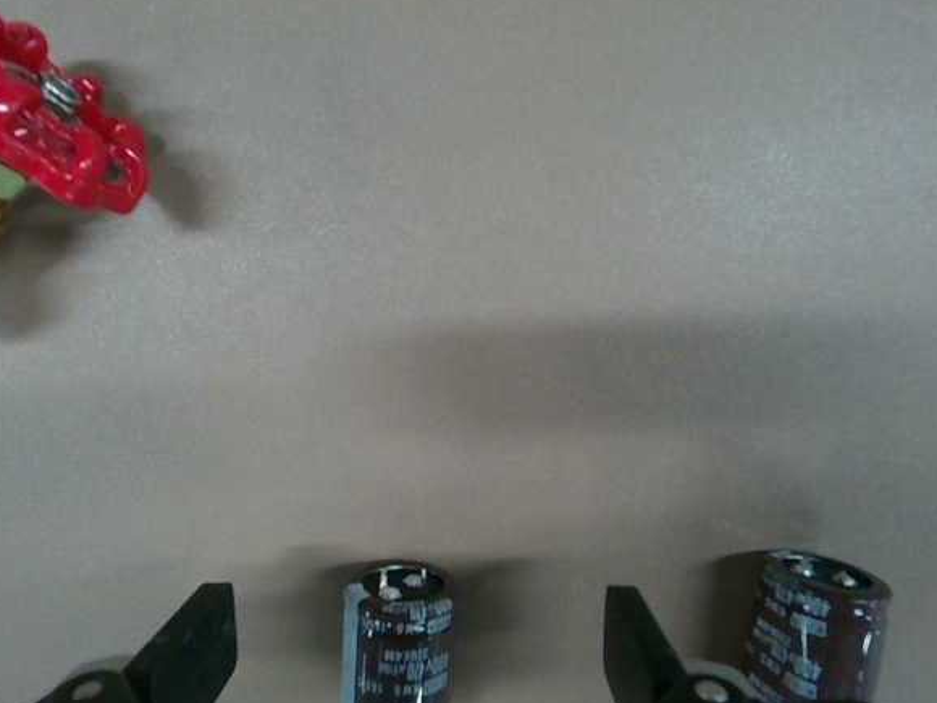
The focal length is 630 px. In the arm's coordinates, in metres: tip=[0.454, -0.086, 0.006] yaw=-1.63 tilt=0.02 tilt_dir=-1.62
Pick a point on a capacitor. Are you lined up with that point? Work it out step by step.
Capacitor: pixel (398, 635)
Where the gripper would land: (419, 620)
Offset right in the image ≈ -0.005 m
Offset up in the image ≈ 0.002 m
Image right, in the arm's axes = (cos(yaw), sin(yaw)) = (cos(-1.63), sin(-1.63)) = (-0.059, -0.998)
Image up, in the arm's axes = (-sin(yaw), cos(yaw)) = (0.998, -0.059)
Move = offset right * image right + offset up * image up = -0.005 * (-0.059, -0.998) + 0.002 * (0.998, -0.059) = (0.002, 0.005) m
Goal = tip + move = (0.454, -0.086) + (0.002, 0.005) = (0.456, -0.081) m
Distance to move = sqrt(0.002^2 + 0.005^2) = 0.005 m
Lined up (within 0.02 m)? 0.005 < 0.02, so yes
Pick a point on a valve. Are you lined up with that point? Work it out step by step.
Valve: pixel (28, 122)
Where the gripper would land: (419, 620)
Offset right in the image ≈ -0.073 m
Offset up in the image ≈ 0.119 m
Image right, in the arm's axes = (cos(yaw), sin(yaw)) = (cos(-1.63), sin(-1.63)) = (-0.059, -0.998)
Image up, in the arm's axes = (-sin(yaw), cos(yaw)) = (0.998, -0.059)
Move = offset right * image right + offset up * image up = -0.073 * (-0.059, -0.998) + 0.119 * (0.998, -0.059) = (0.123, 0.066) m
Goal = tip + move = (0.454, -0.086) + (0.123, 0.066) = (0.577, -0.020) m
Distance to move = sqrt(0.123^2 + 0.066^2) = 0.140 m
Lined up (within 0.02 m)? 0.140 >= 0.02, so no
